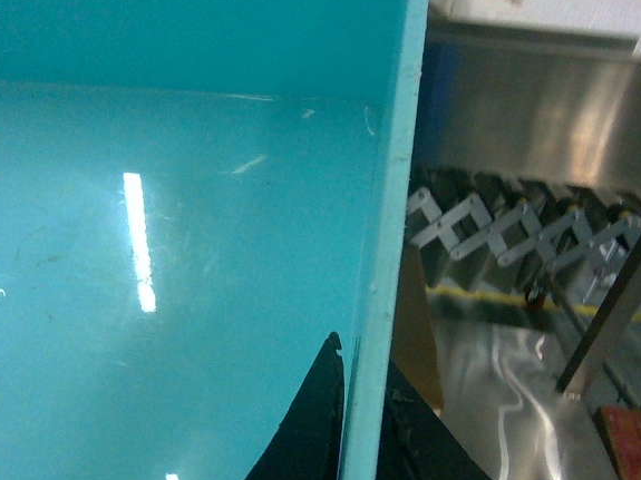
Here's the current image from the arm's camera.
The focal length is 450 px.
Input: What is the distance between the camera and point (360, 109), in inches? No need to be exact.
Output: 7 in
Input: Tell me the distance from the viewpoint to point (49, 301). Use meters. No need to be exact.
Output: 0.16 m
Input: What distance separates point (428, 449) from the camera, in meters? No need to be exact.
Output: 0.07 m
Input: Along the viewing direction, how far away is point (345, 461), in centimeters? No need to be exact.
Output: 7 cm
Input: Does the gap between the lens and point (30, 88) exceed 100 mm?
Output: yes
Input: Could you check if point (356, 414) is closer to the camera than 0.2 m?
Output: yes
